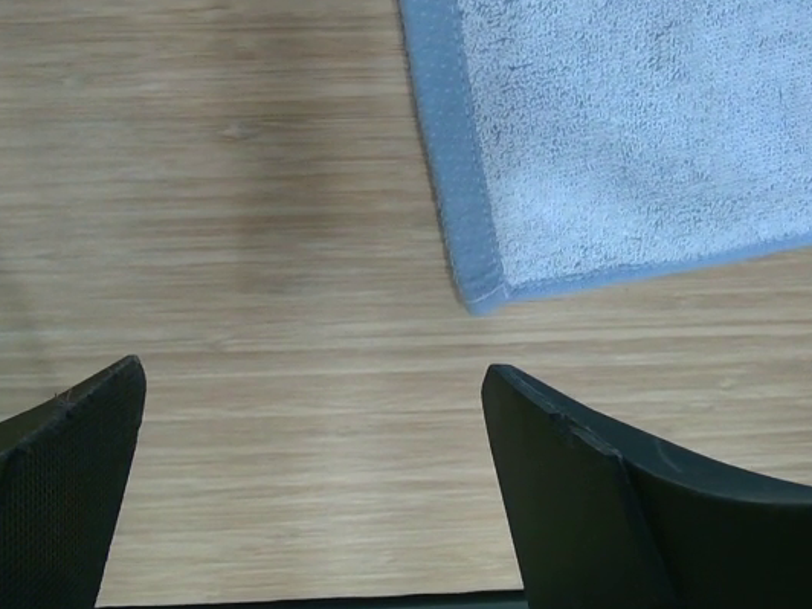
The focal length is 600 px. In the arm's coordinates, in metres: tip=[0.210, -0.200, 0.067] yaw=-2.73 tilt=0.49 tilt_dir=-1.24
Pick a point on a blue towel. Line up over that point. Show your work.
Blue towel: at (617, 86)
Where the gripper would land: (312, 291)
Gap right in the image ≈ 0.091 m
Gap up in the image ≈ 0.067 m
Image right, in the arm's axes = (cos(yaw), sin(yaw)) = (cos(-2.73), sin(-2.73)) = (-0.916, -0.400)
Image up, in the arm's axes = (-sin(yaw), cos(yaw)) = (0.400, -0.916)
Move = gap right × image right + gap up × image up = 0.091 × (-0.916, -0.400) + 0.067 × (0.400, -0.916) = (-0.057, -0.098) m
New position = tip + move = (0.210, -0.200) + (-0.057, -0.098) = (0.153, -0.298) m
Length of the move = √((-0.057)² + (-0.098)²) = 0.113 m
Already lined up (within 0.02 m)? 0.113 ≥ 0.02, so no
